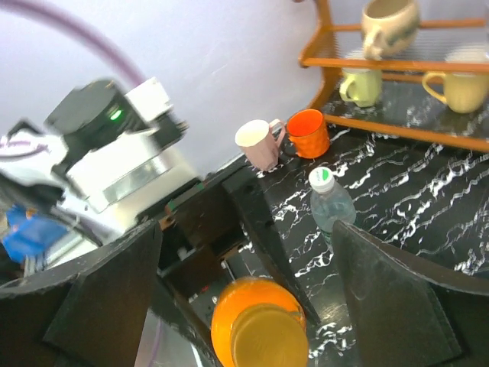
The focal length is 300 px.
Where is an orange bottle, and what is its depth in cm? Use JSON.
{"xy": [258, 320], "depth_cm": 15.4}
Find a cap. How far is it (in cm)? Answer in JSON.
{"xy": [322, 179], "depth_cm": 39.8}
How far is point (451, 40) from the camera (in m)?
0.562
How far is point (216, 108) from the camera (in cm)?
78.7
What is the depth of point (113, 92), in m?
0.206
